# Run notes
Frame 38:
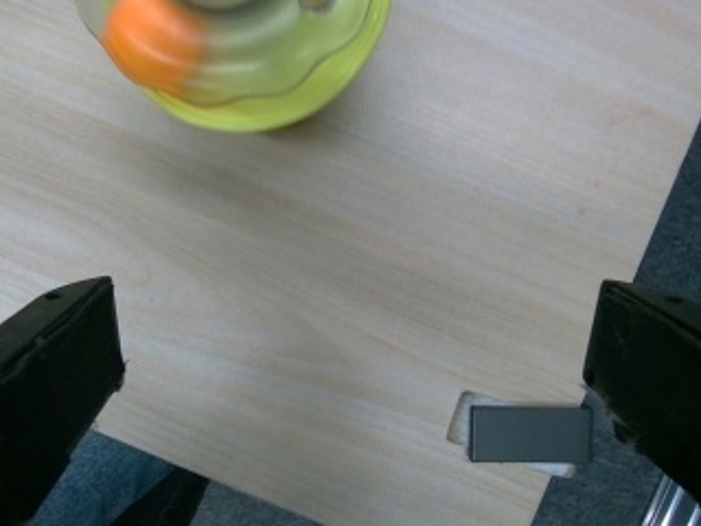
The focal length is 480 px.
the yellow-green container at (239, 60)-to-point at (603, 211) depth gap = 6.5 cm
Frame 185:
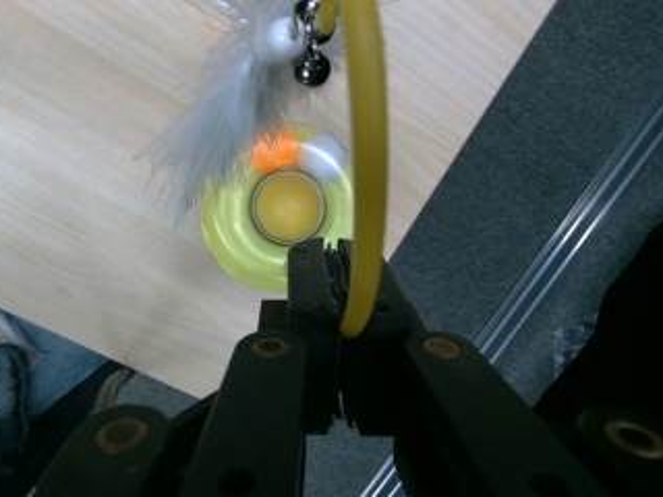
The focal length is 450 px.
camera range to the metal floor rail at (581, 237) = 114.7 cm
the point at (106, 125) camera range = 28.2 cm
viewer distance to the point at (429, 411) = 6.4 cm
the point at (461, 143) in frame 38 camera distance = 17.9 cm
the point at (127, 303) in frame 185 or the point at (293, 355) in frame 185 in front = the point at (293, 355) in frame 185
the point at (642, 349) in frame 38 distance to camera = 7.9 cm
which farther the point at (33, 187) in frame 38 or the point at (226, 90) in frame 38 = the point at (33, 187) in frame 38
